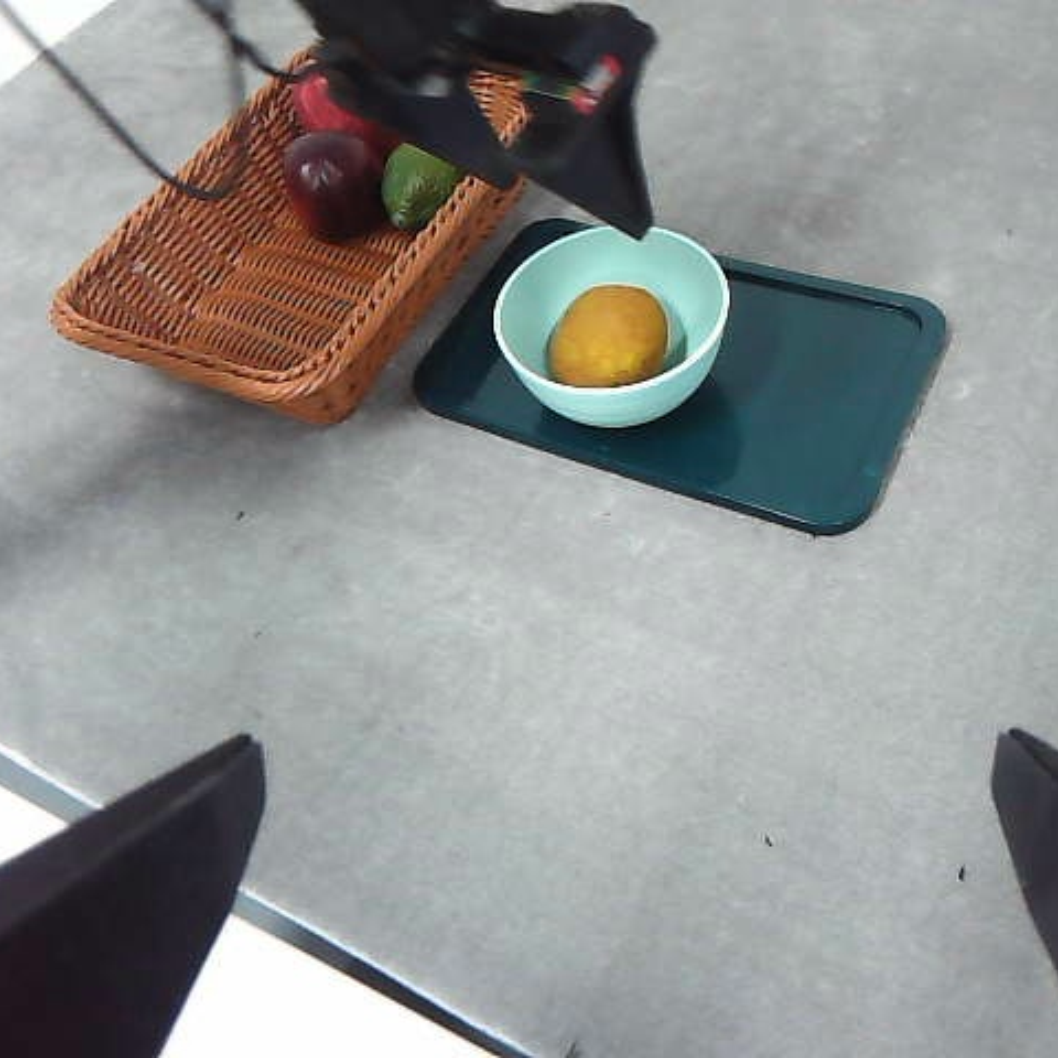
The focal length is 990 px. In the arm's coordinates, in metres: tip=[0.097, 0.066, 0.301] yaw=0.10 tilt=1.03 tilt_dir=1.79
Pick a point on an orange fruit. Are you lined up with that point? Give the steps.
Orange fruit: pixel (607, 338)
Spot straight below the gripper: below the picture
Error right in the picture ≈ -0.053 m
Error up in the picture ≈ 0.328 m
Picture right, in the arm's axes = (cos(yaw), sin(yaw)) = (cos(0.10), sin(0.10)) = (0.995, 0.100)
Picture up, in the arm's axes = (-sin(yaw), cos(yaw)) = (-0.100, 0.995)
Move = error right · picture right + error up · picture up = -0.053 · (0.995, 0.100) + 0.328 · (-0.100, 0.995) = (-0.086, 0.321) m
Goal = tip + move = (0.097, 0.066) + (-0.086, 0.321) = (0.011, 0.387) m
Distance to move = √((-0.086)² + 0.321²) = 0.332 m
Lined up (within 0.02 m)? 0.332 ≥ 0.02, so no
